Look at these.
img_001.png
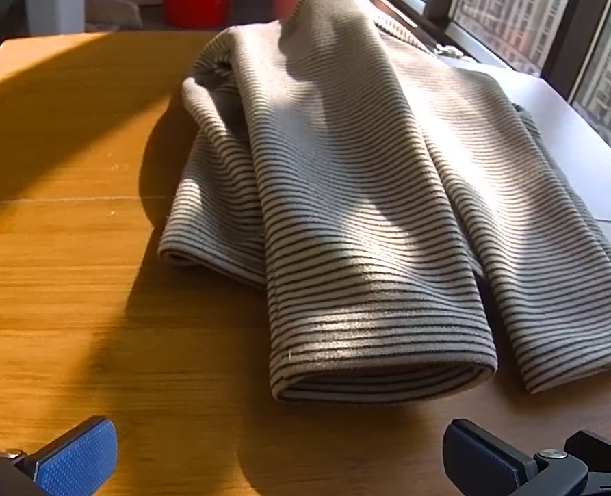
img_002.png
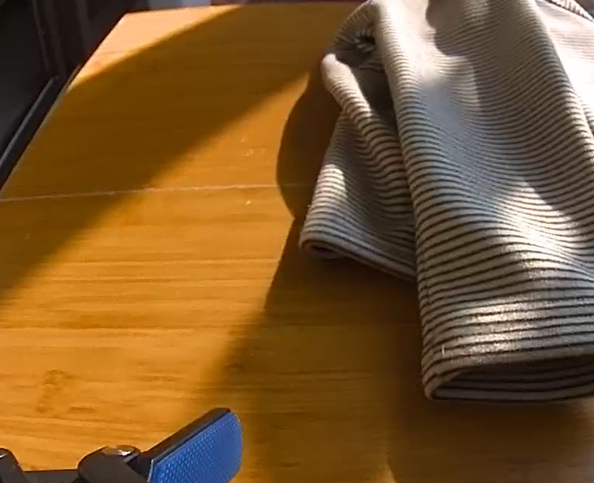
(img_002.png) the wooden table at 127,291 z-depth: 9.7 inches
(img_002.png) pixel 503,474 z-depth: 6.8 inches
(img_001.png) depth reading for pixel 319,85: 11.8 inches
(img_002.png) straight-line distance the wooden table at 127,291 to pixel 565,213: 7.3 inches
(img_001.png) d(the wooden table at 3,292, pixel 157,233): 3.3 inches
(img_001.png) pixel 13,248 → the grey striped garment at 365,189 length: 6.9 inches
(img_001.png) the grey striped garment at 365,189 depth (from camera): 9.2 inches
